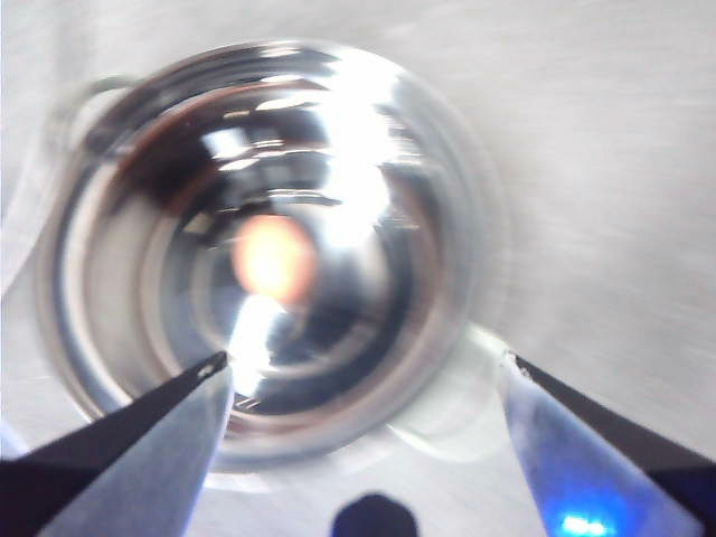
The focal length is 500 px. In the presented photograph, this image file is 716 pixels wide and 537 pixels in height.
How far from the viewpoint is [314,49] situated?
0.279 m

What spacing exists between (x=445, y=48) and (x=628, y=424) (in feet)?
1.376

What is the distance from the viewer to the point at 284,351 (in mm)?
333

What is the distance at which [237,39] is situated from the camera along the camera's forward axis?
44.8 cm

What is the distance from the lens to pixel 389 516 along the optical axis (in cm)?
35.8

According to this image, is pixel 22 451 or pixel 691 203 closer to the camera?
pixel 22 451

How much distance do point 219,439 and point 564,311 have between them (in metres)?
0.332

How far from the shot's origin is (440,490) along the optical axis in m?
0.361

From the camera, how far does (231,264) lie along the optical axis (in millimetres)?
346

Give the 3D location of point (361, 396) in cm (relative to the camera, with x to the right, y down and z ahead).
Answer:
(-0.3, 6.9, 26.8)

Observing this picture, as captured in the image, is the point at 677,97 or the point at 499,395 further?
the point at 677,97

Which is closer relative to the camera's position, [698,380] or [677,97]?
[698,380]

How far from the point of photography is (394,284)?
0.342 metres

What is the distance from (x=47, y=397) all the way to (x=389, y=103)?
324mm

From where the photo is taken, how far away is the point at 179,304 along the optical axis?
1.101 feet

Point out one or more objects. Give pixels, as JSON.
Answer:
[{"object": "egg", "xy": [272, 260]}]

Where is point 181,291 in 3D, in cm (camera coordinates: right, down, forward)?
(-12.4, 1.6, 33.8)

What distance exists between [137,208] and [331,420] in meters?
0.185
